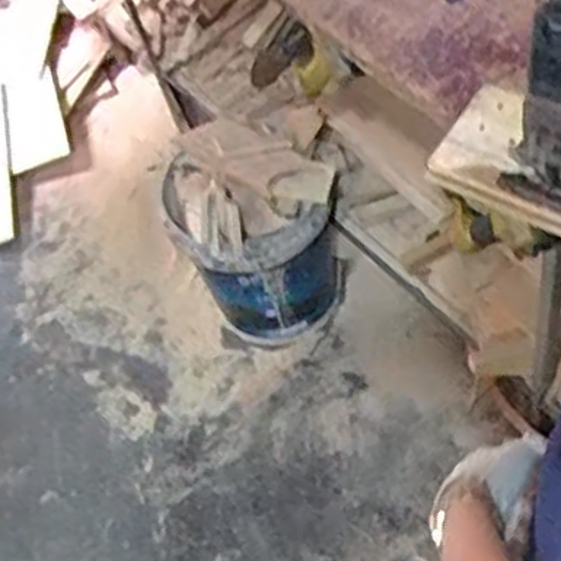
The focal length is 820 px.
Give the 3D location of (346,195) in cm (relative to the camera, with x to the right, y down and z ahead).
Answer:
(11.8, -14.1, 147.7)

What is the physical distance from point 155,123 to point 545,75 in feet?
4.65

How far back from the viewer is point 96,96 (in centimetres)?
196.0

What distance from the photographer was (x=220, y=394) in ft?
5.15

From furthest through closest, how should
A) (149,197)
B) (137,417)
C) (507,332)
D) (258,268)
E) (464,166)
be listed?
(149,197) → (137,417) → (258,268) → (507,332) → (464,166)

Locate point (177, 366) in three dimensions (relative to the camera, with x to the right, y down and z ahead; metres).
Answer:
(-0.194, 0.171, 1.621)

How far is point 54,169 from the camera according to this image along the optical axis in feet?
6.28

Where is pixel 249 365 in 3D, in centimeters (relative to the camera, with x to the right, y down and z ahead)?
(-5.6, 16.5, 159.2)

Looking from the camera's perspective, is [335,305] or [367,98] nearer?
[367,98]

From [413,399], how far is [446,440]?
0.10 meters

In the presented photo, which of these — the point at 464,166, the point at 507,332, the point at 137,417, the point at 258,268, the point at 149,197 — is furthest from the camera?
the point at 149,197

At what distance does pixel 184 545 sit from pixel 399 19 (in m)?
0.93

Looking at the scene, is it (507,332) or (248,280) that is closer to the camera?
(507,332)

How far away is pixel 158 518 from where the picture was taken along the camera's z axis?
57.13 inches

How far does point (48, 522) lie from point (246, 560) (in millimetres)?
367

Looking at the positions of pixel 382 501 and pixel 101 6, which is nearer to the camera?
pixel 382 501

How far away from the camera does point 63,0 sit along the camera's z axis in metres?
1.98

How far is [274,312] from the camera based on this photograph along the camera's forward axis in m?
1.53

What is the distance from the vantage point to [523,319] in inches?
49.12

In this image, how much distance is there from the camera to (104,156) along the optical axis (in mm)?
1930

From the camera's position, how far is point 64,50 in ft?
6.41

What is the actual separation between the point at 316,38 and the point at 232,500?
2.568 feet

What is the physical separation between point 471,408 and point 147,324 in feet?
2.19
